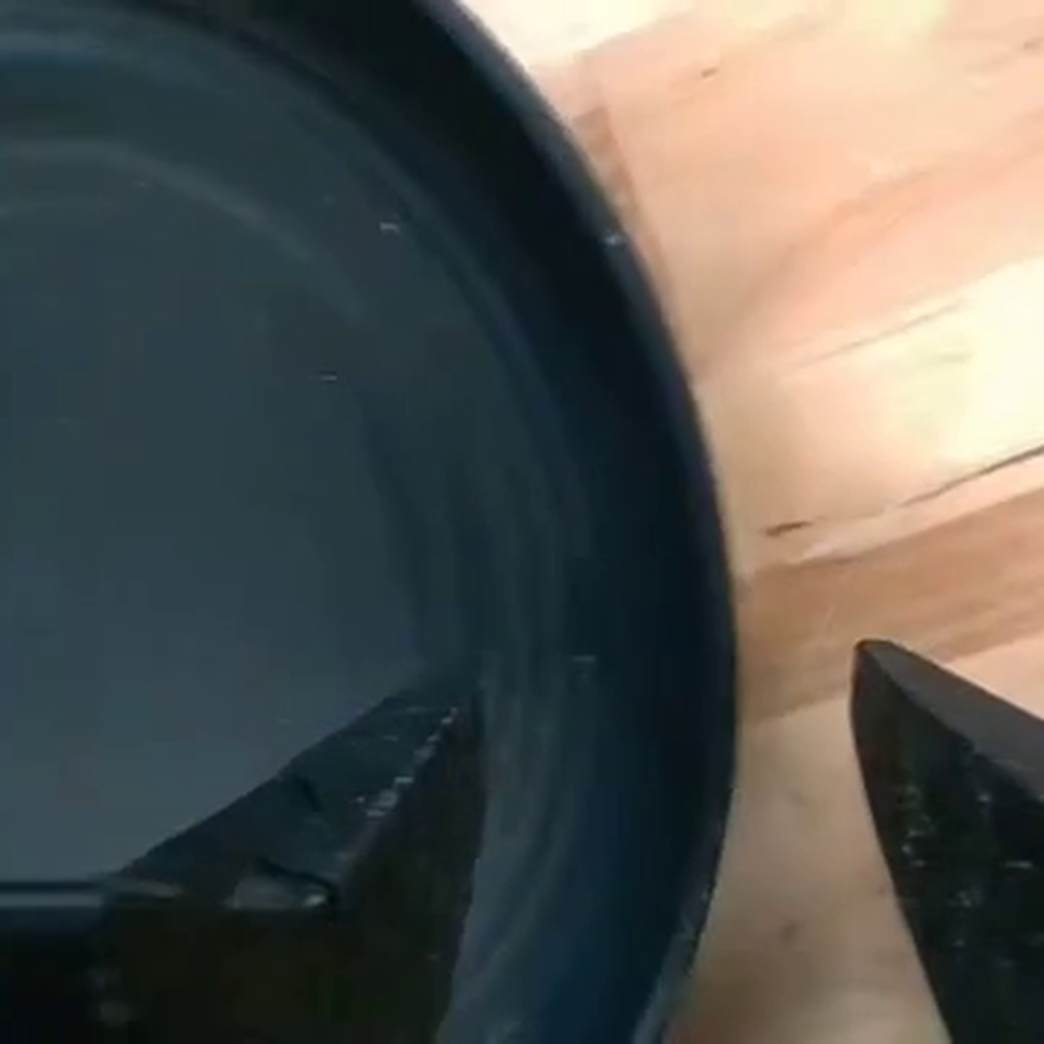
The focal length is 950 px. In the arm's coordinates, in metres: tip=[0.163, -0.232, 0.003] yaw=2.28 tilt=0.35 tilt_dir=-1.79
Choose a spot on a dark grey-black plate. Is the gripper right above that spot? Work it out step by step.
Dark grey-black plate: at (76, 436)
Going straight down, the gripper lands at: (679, 671)
Error right in the image ≈ -0.087 m
Error up in the image ≈ 0.029 m
Image right, in the arm's axes = (cos(yaw), sin(yaw)) = (cos(2.28), sin(2.28)) = (-0.651, 0.759)
Image up, in the arm's axes = (-sin(yaw), cos(yaw)) = (-0.759, -0.651)
Move = error right × image right + error up × image up = -0.087 × (-0.651, 0.759) + 0.029 × (-0.759, -0.651) = (0.035, -0.085) m
New position = tip + move = (0.163, -0.232) + (0.035, -0.085) = (0.198, -0.317) m
Length of the move = √(0.035² + (-0.085)²) = 0.092 m
Lined up (within 0.02 m)? 0.092 ≥ 0.02, so no
